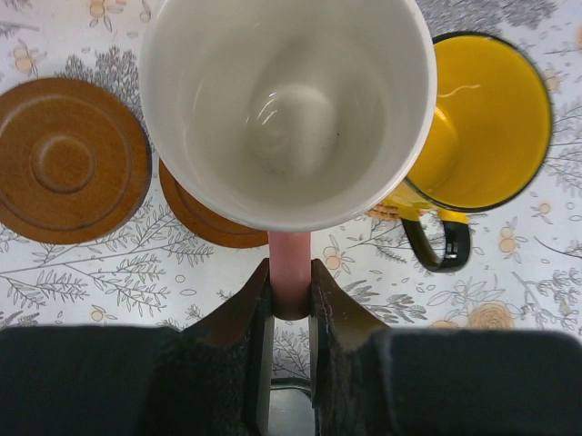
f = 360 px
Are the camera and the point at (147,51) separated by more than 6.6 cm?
yes

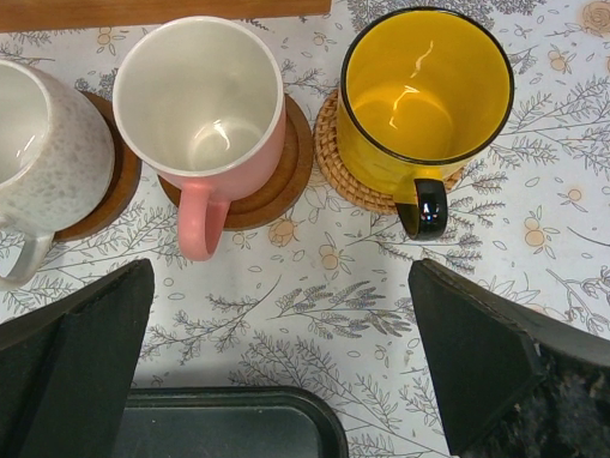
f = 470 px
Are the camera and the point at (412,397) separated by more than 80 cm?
no

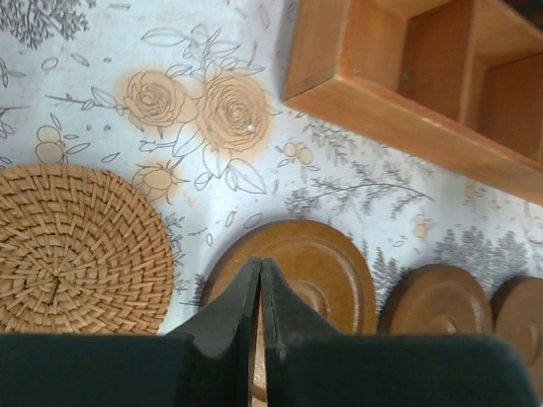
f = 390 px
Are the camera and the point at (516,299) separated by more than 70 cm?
no

